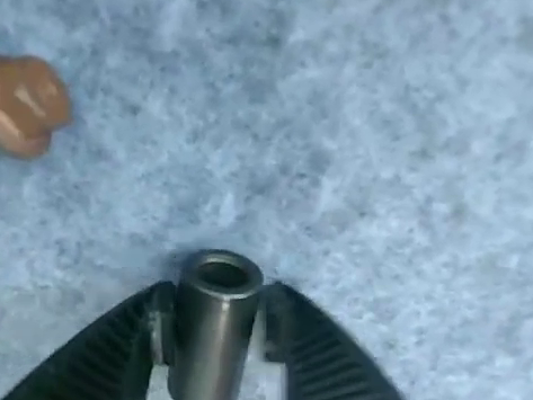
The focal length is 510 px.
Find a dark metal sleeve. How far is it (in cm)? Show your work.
Pixel: (221, 282)
Endpoints: (176, 325), (249, 339)
Size in pixels = √((249 - 176)² + (339 - 325)²) = 74 px
Real size ≈ 1.6 cm
Depth = focal length × real size / size in pixels = 510 × 1.6 / 74 = 11.0 cm
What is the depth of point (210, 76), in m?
0.096
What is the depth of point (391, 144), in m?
0.101
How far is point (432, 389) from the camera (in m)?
0.131
